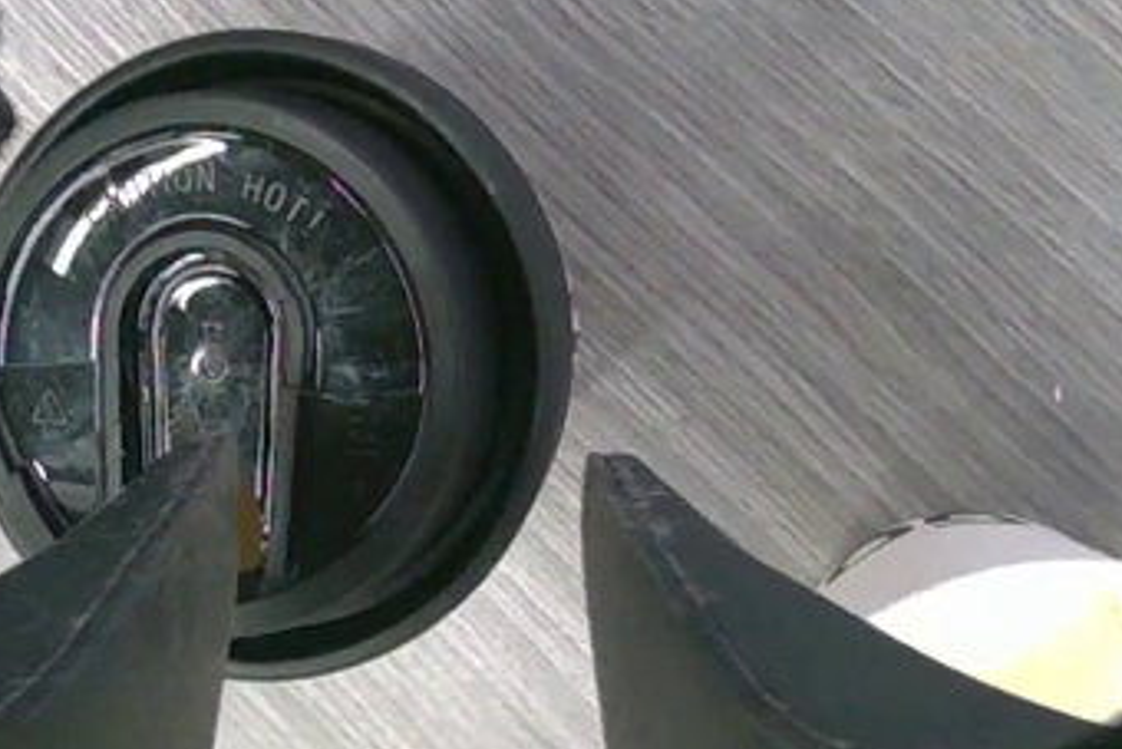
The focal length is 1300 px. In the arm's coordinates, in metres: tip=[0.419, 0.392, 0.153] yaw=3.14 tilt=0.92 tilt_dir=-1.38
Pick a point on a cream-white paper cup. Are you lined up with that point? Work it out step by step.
Cream-white paper cup: pixel (1011, 605)
Where the gripper would land if it went straight down: (420, 474)
Error right in the picture ≈ 0.069 m
Error up in the picture ≈ -0.015 m
Picture right, in the arm's axes = (cos(yaw), sin(yaw)) = (cos(3.14), sin(3.14)) = (-1.000, 0.002)
Picture up, in the arm's axes = (-sin(yaw), cos(yaw)) = (-0.002, -1.000)
Move = error right × picture right + error up × picture up = 0.069 × (-1.000, 0.002) + (-0.015) × (-0.002, -1.000) = (-0.069, 0.015) m
Target = tip + move = (0.419, 0.392) + (-0.069, 0.015) = (0.350, 0.407) m
Length of the move = √((-0.069)² + 0.015²) = 0.071 m
Lined up (within 0.02 m)? 0.071 ≥ 0.02, so no
